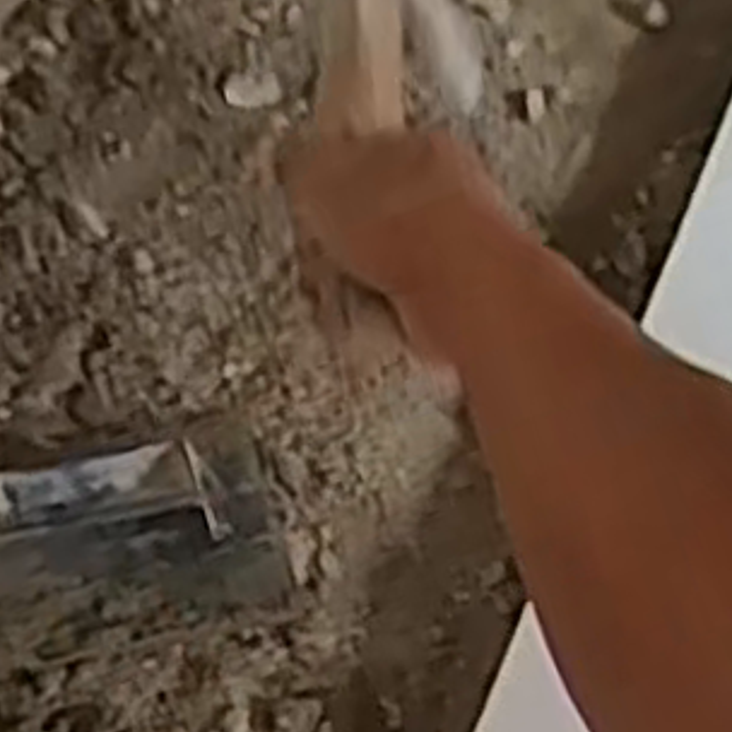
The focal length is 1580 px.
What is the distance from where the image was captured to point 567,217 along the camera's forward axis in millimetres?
862

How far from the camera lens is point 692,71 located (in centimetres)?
90.7

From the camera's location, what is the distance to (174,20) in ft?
2.985

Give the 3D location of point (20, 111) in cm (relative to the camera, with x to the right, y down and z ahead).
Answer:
(-18.4, -13.4, 86.1)

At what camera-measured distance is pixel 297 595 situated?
28.14 inches

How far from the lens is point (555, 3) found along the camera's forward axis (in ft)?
3.133

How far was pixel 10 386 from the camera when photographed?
30.17 inches

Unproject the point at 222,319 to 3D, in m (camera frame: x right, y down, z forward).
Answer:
(-0.072, -0.023, 0.795)

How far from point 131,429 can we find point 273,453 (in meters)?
0.069

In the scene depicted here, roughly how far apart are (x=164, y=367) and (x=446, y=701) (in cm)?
21.8

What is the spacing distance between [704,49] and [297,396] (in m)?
0.329

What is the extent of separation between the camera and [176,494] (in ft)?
2.264

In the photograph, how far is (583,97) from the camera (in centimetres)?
91.0

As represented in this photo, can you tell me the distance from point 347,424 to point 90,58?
0.271m

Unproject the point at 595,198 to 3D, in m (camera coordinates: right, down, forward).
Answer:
(0.123, -0.088, 0.865)

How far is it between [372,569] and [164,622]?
0.101 metres

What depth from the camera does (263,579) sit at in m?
0.713
